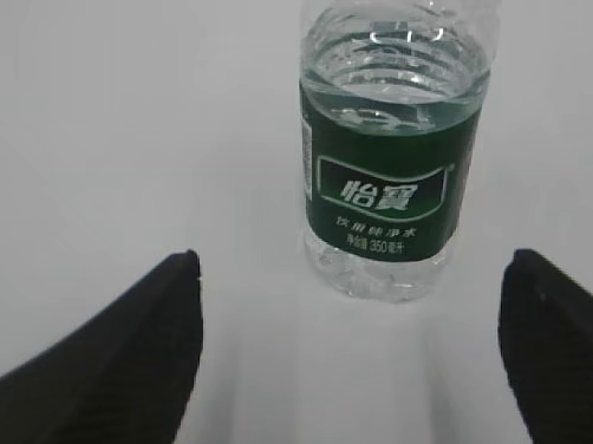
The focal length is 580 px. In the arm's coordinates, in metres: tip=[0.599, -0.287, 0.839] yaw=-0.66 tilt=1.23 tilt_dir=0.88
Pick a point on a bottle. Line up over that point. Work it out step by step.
Bottle: pixel (397, 148)
Going straight down, the gripper lands at: (324, 430)
Offset right in the image ≈ 0.017 m
Offset up in the image ≈ 0.051 m
Image right, in the arm's axes = (cos(yaw), sin(yaw)) = (cos(-0.66), sin(-0.66)) = (0.790, -0.613)
Image up, in the arm's axes = (-sin(yaw), cos(yaw)) = (0.613, 0.790)
Move = offset right × image right + offset up × image up = 0.017 × (0.790, -0.613) + 0.051 × (0.613, 0.790) = (0.045, 0.030) m
Target = tip + move = (0.599, -0.287) + (0.045, 0.030) = (0.644, -0.257) m
Length of the move = √(0.045² + 0.030²) = 0.054 m
Lined up to begin with (within 0.02 m)? 0.054 ≥ 0.02, so no
